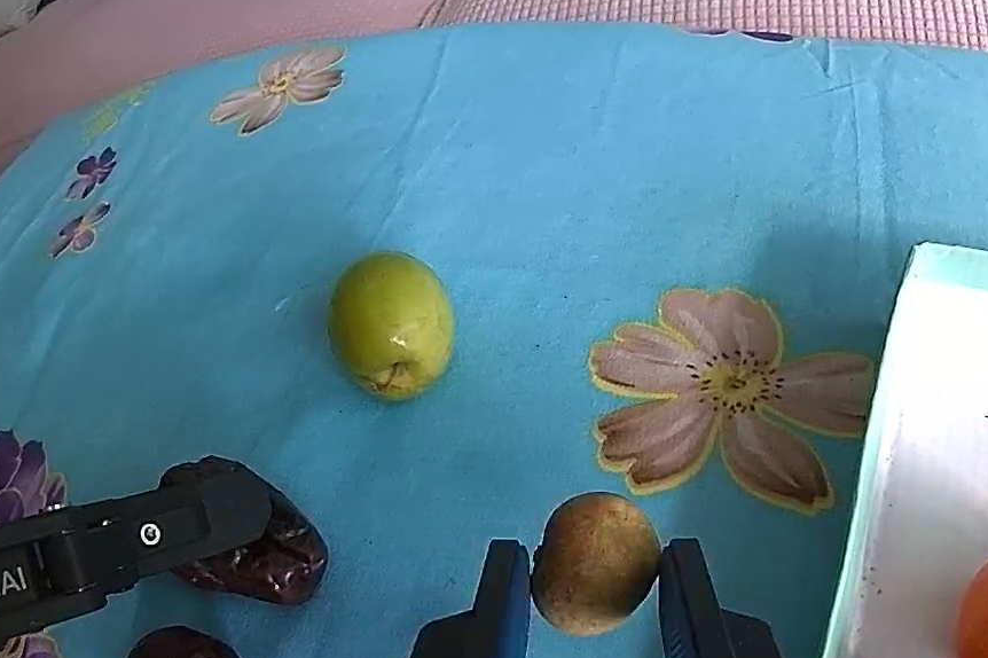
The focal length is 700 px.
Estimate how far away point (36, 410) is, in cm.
23.1
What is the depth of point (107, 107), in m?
0.396
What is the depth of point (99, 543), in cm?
10.9
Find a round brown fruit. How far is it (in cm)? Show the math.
Pixel: (598, 551)
Edges: (576, 634), (616, 495)
Size in pixels = √((616 - 576)² + (634 - 495)²) = 145 px
Real size ≈ 2.6 cm
Depth = focal length × real size / size in pixels = 700 × 2.6 / 145 = 12.6 cm
